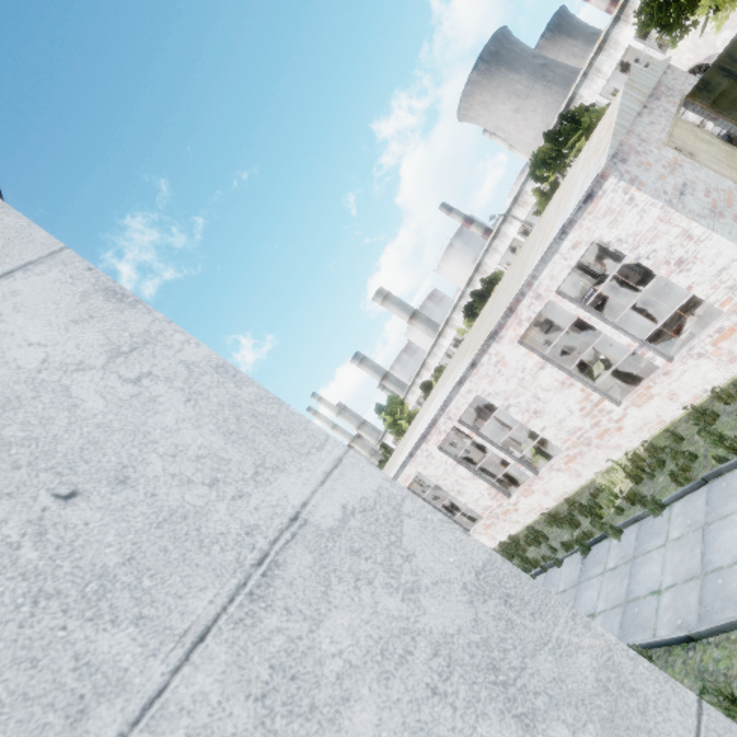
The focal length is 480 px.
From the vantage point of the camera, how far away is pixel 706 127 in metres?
33.1

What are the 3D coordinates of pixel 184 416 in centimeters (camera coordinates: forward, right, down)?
(166, -61, 16)

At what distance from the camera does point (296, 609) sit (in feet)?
4.62

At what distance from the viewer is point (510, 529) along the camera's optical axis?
1857 cm

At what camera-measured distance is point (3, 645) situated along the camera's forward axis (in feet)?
4.00

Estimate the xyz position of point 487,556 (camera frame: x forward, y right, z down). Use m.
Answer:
(1.63, 0.40, 0.63)

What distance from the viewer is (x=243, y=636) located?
1.34m

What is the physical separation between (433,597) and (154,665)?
771mm

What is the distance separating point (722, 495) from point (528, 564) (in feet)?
23.5

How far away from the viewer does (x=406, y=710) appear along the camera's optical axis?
4.36 feet

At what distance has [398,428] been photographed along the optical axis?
46.1 meters

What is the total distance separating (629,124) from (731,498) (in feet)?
27.5

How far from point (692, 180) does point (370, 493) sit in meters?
12.3

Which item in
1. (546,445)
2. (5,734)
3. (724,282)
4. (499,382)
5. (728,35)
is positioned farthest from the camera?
(728,35)

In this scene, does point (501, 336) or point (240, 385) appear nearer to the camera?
point (240, 385)

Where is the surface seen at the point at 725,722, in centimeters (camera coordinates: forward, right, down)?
(150, 112, 110)

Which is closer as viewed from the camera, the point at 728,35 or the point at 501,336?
the point at 501,336

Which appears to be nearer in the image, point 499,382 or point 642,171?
point 642,171

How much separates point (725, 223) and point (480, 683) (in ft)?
36.9

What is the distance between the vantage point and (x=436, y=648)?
143 centimetres

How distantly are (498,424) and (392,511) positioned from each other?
19.5 metres

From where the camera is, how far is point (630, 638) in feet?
28.4

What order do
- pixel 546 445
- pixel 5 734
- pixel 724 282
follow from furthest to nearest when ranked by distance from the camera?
pixel 546 445, pixel 724 282, pixel 5 734
